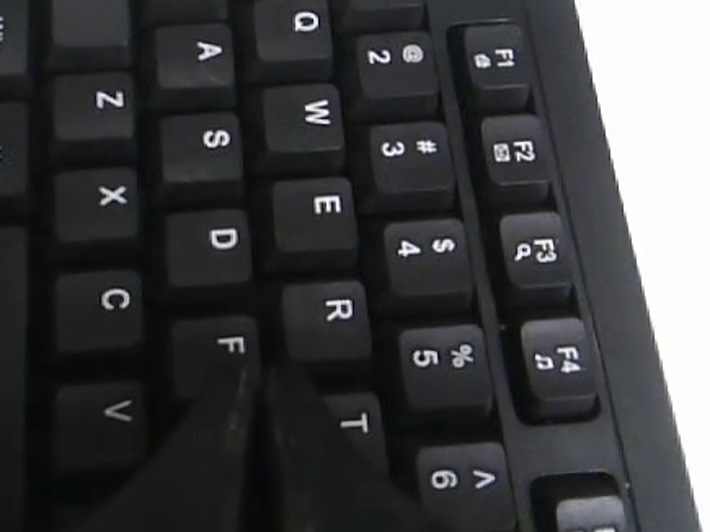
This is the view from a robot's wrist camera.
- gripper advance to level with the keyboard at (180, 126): 4.5 cm.
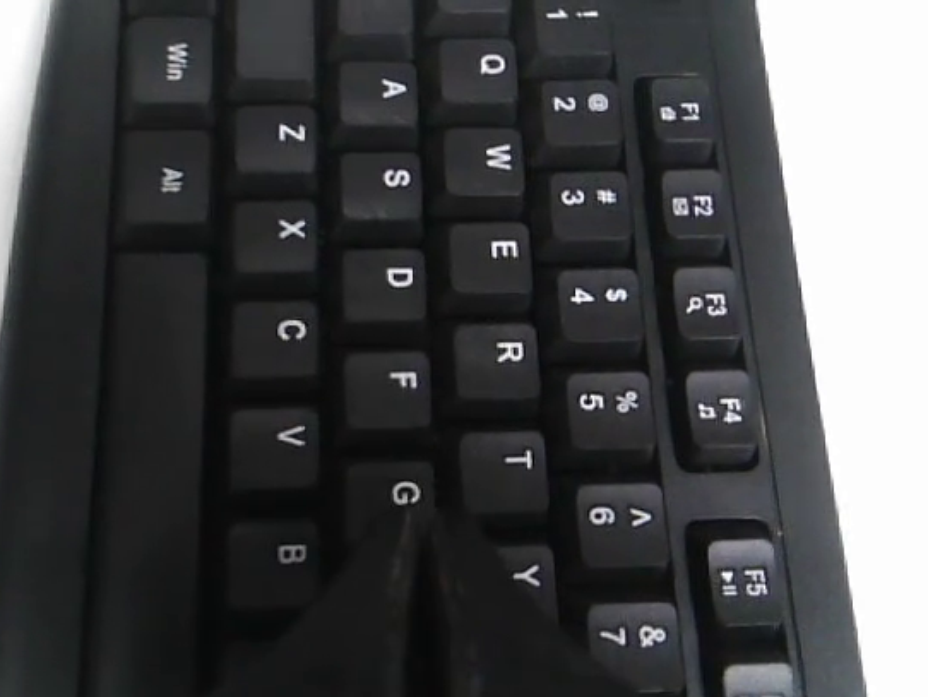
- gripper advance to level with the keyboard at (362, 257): 4.7 cm.
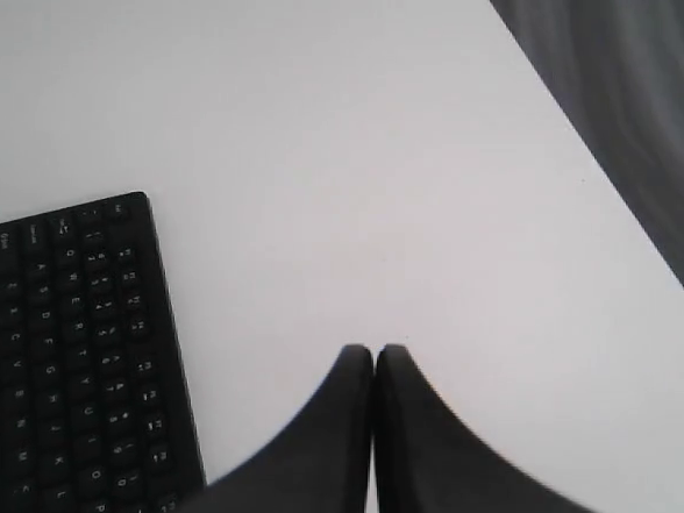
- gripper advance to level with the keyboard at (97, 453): 18.0 cm.
